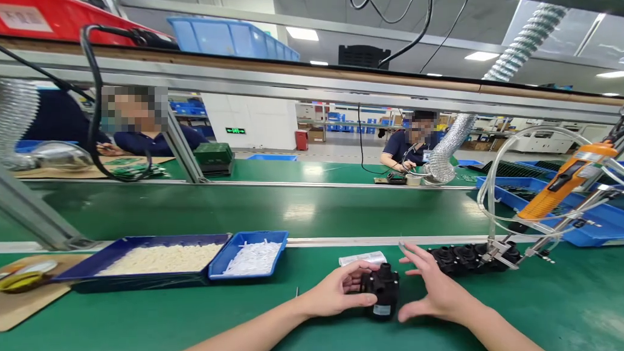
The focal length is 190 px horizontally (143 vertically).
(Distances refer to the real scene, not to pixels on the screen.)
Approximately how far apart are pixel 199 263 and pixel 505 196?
43.30 inches

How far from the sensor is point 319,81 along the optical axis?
343 mm

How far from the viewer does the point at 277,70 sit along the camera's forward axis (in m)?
0.345

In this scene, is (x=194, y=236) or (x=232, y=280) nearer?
(x=232, y=280)

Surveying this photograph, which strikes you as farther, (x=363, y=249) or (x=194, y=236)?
(x=194, y=236)

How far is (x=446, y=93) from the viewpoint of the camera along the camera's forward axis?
1.000ft

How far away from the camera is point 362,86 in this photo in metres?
0.332

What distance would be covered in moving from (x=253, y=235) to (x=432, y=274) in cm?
44.9

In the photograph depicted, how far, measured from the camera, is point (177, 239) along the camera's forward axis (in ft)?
1.870

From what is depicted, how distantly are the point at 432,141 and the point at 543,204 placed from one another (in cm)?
117.3

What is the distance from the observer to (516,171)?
0.836 metres

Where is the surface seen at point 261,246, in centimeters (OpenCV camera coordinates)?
(-11.9, 23.9, 52.1)

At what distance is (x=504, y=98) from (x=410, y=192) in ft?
2.273

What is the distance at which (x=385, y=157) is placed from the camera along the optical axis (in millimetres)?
1235

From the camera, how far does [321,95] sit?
1.194ft

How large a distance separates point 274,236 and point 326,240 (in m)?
0.137

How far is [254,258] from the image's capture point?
0.492 m

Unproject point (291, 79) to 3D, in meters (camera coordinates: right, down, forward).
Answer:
(-0.027, -0.208, 0.354)

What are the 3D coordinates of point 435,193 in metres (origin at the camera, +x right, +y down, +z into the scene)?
(0.649, 0.125, 0.863)

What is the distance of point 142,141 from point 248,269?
1572 millimetres
